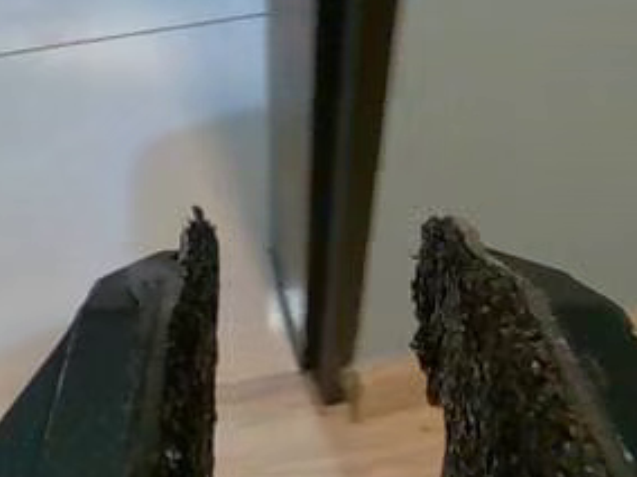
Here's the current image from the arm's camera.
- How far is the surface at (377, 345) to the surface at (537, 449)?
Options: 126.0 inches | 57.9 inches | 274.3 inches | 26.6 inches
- 26.6 inches
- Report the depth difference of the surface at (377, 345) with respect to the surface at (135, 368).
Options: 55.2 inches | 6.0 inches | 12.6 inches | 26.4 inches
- 26.4 inches
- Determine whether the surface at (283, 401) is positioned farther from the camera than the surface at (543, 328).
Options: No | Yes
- Yes
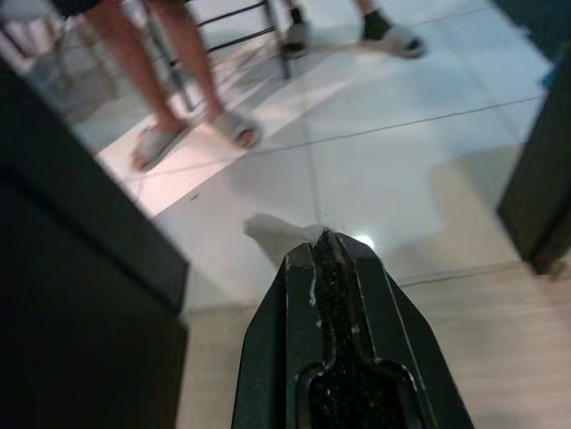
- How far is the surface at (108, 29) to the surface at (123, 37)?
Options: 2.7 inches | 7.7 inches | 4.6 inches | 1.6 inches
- 1.6 inches
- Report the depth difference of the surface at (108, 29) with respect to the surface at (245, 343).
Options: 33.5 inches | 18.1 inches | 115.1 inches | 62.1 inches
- 33.5 inches
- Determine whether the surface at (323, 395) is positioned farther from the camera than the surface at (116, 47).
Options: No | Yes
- No
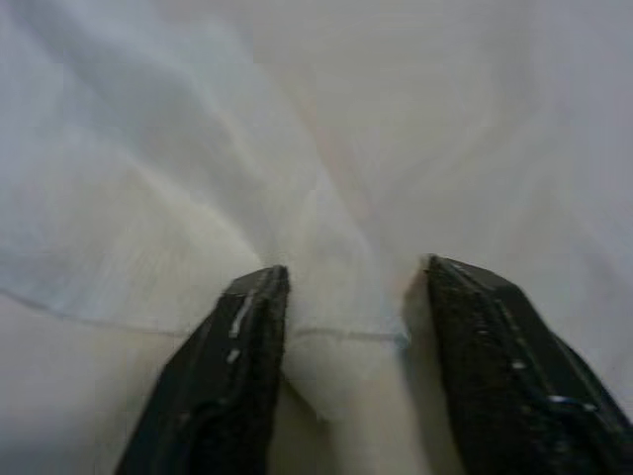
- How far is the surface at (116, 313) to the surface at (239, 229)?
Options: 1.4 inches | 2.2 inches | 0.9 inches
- 1.4 inches
